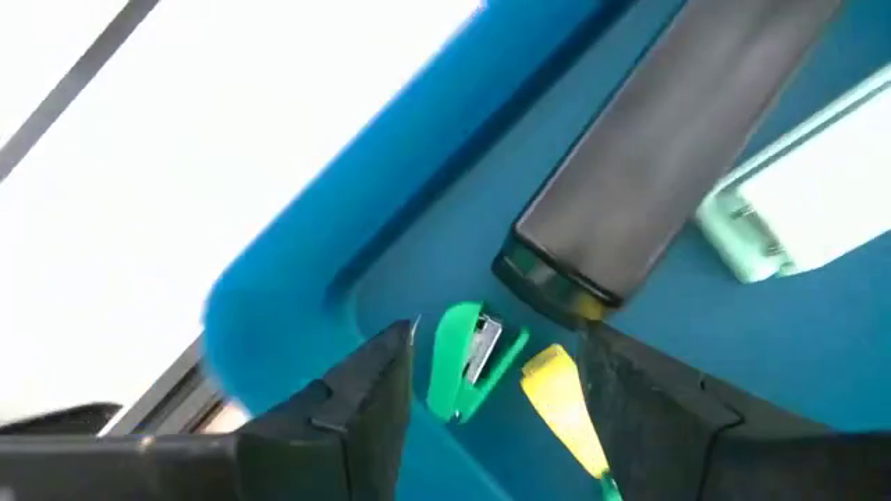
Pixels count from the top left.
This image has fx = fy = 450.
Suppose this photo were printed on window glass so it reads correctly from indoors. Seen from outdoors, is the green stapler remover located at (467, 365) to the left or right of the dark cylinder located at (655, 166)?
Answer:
right
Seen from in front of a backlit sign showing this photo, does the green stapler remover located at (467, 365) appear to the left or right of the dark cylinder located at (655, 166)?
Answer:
left
